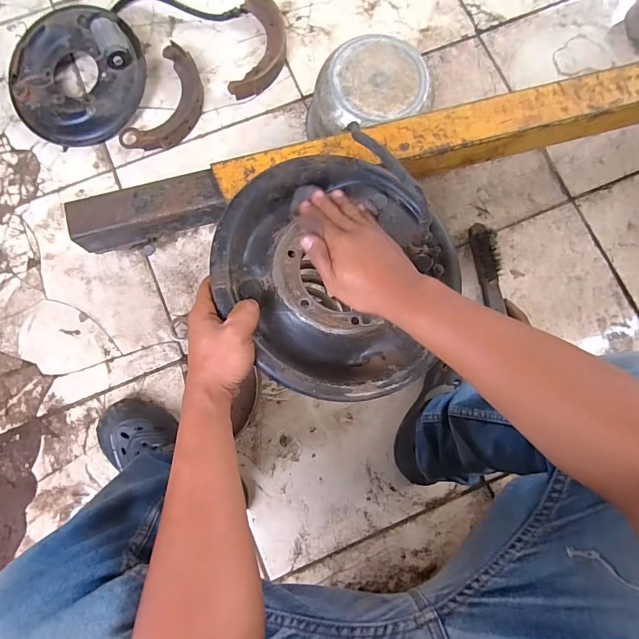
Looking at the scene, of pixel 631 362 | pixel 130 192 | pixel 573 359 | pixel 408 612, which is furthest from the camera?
pixel 130 192

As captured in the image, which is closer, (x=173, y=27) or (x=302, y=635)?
(x=302, y=635)

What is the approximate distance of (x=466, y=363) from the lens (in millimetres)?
319

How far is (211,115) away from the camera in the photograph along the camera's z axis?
0.765 m

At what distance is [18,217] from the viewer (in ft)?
2.334

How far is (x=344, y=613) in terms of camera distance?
0.340 metres

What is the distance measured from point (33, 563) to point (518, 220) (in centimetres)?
87.0

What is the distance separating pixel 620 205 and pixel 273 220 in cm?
73.6

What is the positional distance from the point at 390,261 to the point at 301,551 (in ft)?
1.745

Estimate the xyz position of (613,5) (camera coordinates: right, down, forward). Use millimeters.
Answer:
(595, -637, 845)

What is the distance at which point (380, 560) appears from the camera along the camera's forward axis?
25.68 inches

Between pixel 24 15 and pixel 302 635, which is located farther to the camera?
pixel 24 15

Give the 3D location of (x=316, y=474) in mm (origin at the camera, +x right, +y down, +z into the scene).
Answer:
(-7, 269, 673)

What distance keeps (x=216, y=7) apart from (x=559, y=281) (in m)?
0.878

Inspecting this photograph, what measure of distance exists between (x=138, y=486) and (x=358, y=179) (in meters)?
0.430

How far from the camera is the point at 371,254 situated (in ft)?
1.207

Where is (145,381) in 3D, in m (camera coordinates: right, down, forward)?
(-0.317, 0.113, 0.684)

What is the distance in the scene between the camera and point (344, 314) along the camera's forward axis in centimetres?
41.5

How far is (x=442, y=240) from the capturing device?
45.7 cm

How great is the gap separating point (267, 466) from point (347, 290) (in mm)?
426

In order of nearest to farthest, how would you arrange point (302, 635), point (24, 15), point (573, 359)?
1. point (573, 359)
2. point (302, 635)
3. point (24, 15)

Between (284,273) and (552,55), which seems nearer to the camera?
(284,273)

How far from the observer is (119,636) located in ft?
0.801
